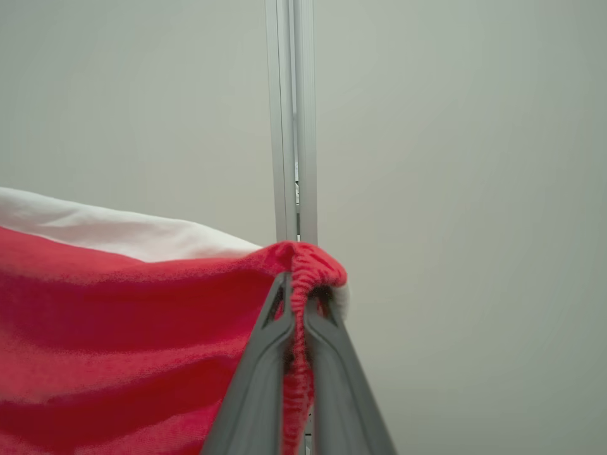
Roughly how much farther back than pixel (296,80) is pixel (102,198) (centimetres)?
8.4 centimetres more distance.

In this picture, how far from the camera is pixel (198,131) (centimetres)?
About 58.9 centimetres.

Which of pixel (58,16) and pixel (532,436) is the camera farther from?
Pixel (58,16) is deeper.

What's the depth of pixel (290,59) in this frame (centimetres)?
About 54.2 centimetres from the camera.

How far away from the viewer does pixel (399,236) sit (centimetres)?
52.7 centimetres.

